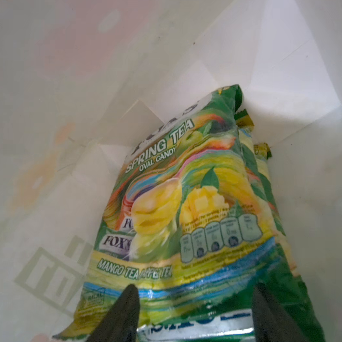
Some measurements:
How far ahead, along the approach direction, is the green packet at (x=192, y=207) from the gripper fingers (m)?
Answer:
0.046
